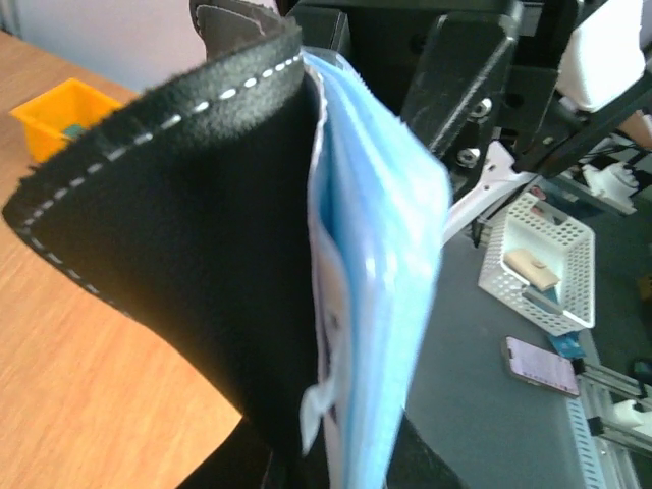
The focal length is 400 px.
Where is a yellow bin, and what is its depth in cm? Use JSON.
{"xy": [62, 112], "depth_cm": 60.7}
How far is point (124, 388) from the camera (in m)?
0.46
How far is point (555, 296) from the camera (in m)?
0.84
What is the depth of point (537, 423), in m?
0.67
